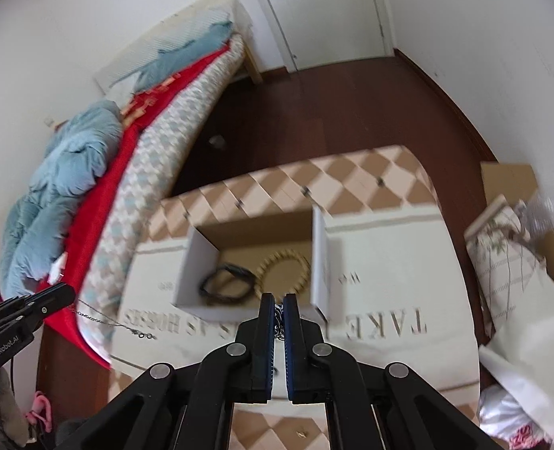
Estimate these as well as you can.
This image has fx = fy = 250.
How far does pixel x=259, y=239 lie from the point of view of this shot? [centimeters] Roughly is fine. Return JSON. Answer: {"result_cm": 35}
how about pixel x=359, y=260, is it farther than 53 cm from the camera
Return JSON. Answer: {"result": false}
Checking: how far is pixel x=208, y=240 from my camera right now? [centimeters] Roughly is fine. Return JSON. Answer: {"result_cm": 37}
